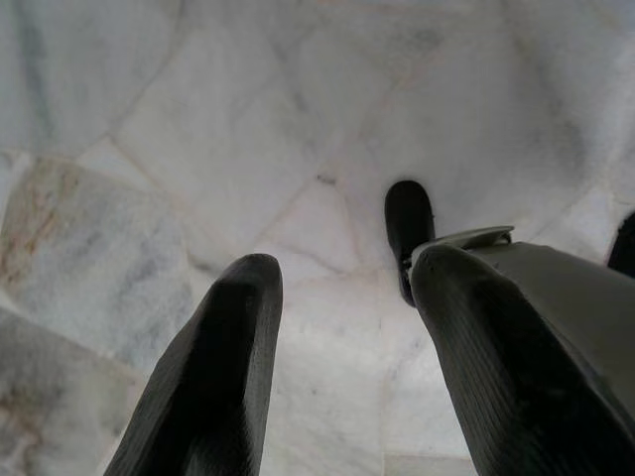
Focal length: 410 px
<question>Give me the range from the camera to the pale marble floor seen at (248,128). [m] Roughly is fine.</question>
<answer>0.68 m.</answer>
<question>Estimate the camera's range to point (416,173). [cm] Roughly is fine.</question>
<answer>65 cm.</answer>
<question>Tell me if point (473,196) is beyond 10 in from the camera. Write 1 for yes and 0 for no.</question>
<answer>1</answer>
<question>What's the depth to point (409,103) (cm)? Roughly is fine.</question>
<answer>64 cm.</answer>
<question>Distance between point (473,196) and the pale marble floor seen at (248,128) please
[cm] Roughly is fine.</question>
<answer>38 cm.</answer>
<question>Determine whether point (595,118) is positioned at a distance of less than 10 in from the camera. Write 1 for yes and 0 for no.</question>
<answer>0</answer>
